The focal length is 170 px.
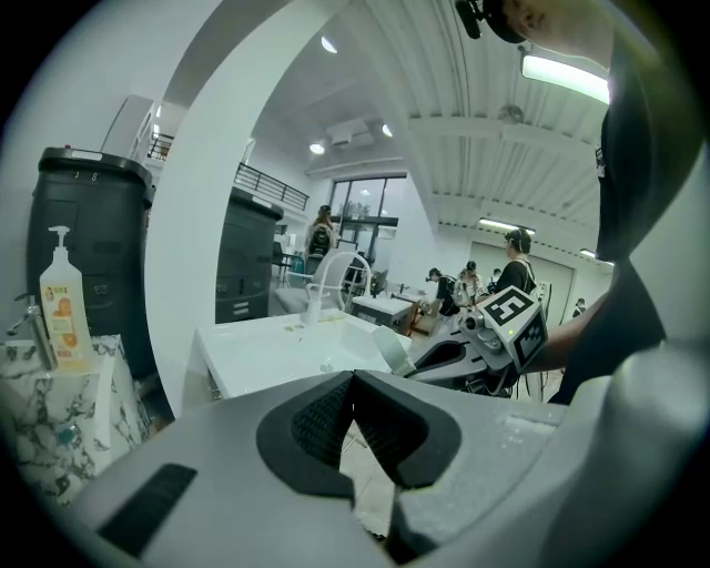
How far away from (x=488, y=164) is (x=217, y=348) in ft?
10.704

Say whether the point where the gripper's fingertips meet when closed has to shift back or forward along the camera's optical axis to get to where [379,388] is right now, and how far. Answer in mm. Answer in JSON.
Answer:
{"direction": "back", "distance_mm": 30}

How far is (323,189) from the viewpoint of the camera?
6.736 m

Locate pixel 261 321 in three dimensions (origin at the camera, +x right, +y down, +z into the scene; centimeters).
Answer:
(-36.3, 14.5, 59.2)

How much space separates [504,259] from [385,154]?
4.897 m

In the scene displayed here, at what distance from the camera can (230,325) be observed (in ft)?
1.592

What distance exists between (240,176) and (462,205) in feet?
22.075

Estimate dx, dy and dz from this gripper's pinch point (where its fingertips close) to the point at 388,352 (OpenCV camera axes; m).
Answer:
(0.039, 0.042, 0.110)

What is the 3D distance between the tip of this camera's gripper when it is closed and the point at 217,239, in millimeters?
550

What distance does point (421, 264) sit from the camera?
514.9 centimetres

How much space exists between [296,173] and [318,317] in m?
7.427

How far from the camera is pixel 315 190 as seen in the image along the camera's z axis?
6.840 meters

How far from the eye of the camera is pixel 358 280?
11.295 feet

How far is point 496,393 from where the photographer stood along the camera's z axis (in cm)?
16.3

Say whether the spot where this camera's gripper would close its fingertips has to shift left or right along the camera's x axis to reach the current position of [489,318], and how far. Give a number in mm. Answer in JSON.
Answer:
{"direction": "right", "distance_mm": 167}

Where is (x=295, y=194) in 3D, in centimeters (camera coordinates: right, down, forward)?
(-250.9, -378.4, 639.0)

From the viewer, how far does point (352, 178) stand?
20.576ft

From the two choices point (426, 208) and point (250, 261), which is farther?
point (426, 208)

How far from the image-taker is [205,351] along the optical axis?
333mm

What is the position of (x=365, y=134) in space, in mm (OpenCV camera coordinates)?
(327, -4593, 4138)

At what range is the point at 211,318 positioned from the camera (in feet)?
1.442

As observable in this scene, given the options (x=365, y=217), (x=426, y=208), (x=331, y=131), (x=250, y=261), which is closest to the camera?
(x=250, y=261)

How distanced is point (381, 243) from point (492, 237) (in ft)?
12.101

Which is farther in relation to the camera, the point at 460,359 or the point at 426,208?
the point at 426,208

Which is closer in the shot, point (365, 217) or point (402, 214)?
point (402, 214)

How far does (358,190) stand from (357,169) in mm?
889

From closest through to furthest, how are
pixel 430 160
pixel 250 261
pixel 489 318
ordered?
pixel 489 318
pixel 250 261
pixel 430 160
